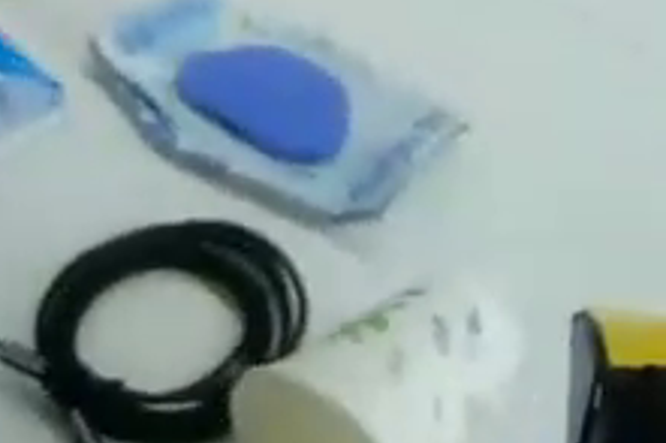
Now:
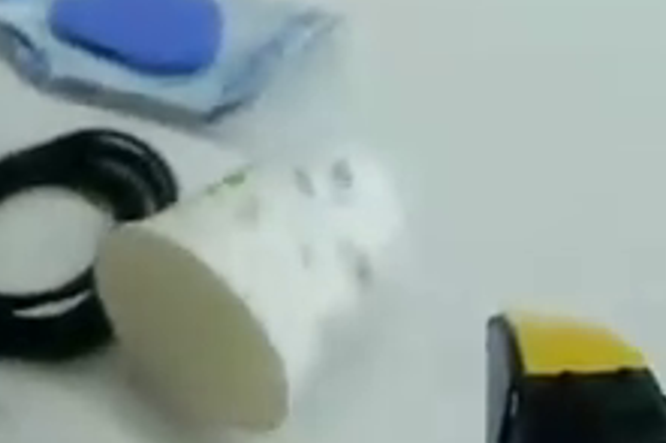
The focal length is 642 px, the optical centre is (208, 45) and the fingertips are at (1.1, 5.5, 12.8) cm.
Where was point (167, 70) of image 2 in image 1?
[293, 158]
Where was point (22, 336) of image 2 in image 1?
[145, 426]
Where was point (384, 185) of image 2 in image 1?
[507, 324]
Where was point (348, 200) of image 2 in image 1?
[478, 351]
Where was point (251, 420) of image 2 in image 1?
out of view
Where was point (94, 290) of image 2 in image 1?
[225, 402]
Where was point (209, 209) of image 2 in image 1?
[354, 356]
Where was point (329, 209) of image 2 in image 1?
[462, 361]
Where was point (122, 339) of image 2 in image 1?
[239, 438]
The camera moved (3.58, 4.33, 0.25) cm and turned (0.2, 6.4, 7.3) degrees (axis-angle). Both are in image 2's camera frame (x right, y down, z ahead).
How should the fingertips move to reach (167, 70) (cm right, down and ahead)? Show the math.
In image 1: (293, 158)
Lens distortion: small
Without the rotation = (293, 158) rotated by (-0.2, -6.4, -7.3) degrees = (235, 152)
Parallax in y = 152 - 70 = 82 px
Pixels from centre = 152 - 45 = 107 px
Depth = (focal length * move down - pixels from centre * move ahead) / parallax = (642 * 4.33 - 107 * 0.25) / 82 = (2779.86 - 26.75) / 82 = 2753.11 / 82 = 33.6 cm
Right of the camera = (x - centre x) * depth / focal length = (167 - 208) * 33.6 / 642 = -2.1 cm
Down from the camera = (y - centre y) * depth / focal length = (70 - 45) * 33.6 / 642 = 1.3 cm
Offset = (right, down, depth) - fingertips = (-2.1, 1.3, 33.6) - (1.1, 5.5, 12.8) = (-3.2, -4.2, 20.8) cm
Is that point where the fingertips would close? no
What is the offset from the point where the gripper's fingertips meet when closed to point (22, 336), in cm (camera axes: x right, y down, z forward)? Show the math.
In image 1: (145, 426)
Lens distortion: too large to triangulate
Estimated depth ≈ 19.0 cm
Right of the camera ≈ -6.1 cm
Down from the camera ≈ 9.6 cm
Offset = (right, down, depth) - fingertips = (-6.1, 9.6, 19.0) - (1.1, 5.5, 12.8) = (-7.2, 4.1, 6.2) cm
Is that point where the fingertips would close? no
